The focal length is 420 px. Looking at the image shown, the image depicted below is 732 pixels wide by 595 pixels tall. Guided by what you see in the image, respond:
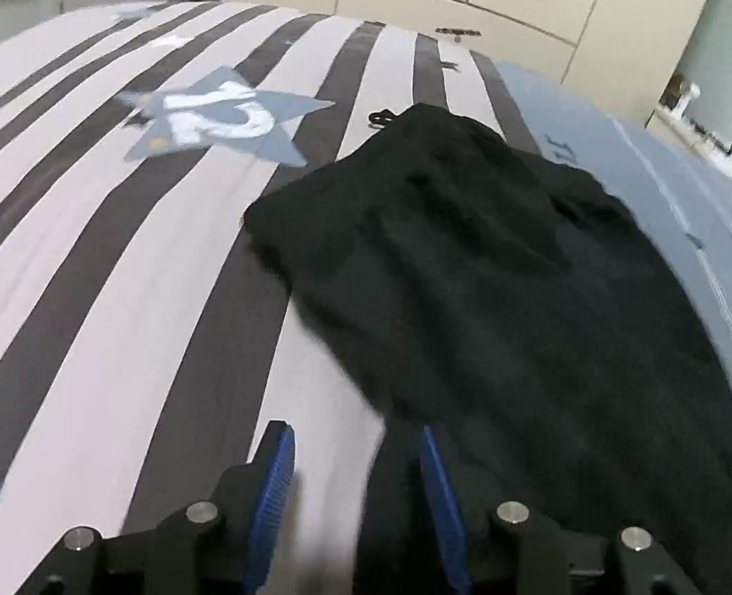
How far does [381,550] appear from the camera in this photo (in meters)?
0.12

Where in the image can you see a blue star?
[224, 119]

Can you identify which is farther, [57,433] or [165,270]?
[165,270]

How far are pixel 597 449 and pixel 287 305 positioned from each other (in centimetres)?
14.3

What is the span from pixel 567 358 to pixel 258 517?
0.15 m

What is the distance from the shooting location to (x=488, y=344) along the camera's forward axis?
0.548 ft

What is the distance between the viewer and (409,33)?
55.8 cm

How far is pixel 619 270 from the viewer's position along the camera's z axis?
0.764 feet

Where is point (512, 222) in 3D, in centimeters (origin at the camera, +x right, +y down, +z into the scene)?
(8.1, -4.2, 22.1)

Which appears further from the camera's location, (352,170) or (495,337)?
(352,170)

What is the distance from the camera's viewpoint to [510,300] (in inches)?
7.25

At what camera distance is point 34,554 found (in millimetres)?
84

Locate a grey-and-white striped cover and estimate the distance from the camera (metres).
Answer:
(80, 296), 0.153 metres

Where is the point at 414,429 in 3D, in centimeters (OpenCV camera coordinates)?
(1.7, 4.7, 14.6)

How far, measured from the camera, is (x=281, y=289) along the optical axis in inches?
7.06

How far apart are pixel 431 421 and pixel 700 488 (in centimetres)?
14.1

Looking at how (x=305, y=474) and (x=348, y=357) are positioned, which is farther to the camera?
(x=348, y=357)

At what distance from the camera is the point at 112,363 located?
0.14m

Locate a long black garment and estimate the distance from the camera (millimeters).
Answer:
(513, 310), 181 millimeters

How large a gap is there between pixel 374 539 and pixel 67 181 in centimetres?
24.7
